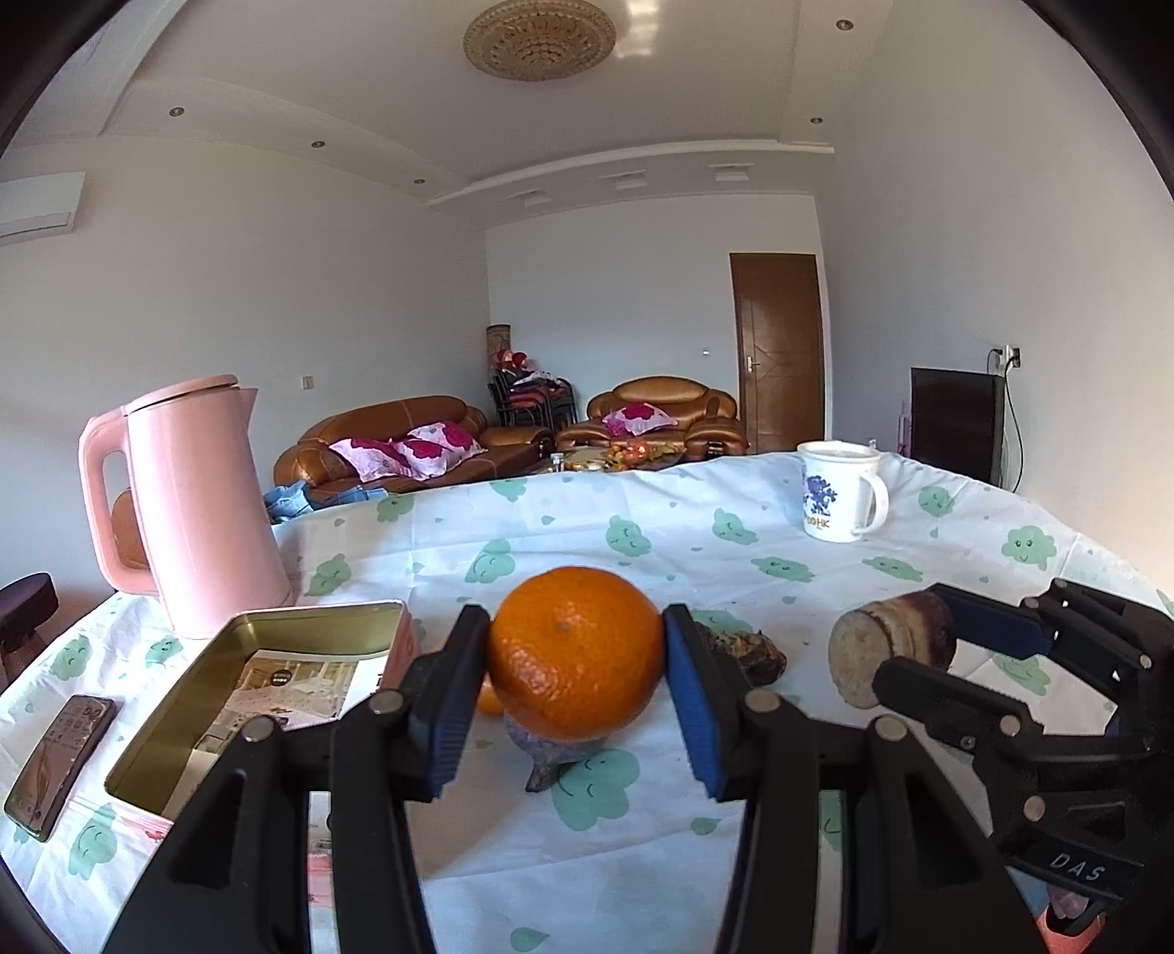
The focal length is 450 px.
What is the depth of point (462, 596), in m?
0.381
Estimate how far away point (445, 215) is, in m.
3.669
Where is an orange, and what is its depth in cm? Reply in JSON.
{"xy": [577, 641], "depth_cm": 9.8}
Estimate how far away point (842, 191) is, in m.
2.535
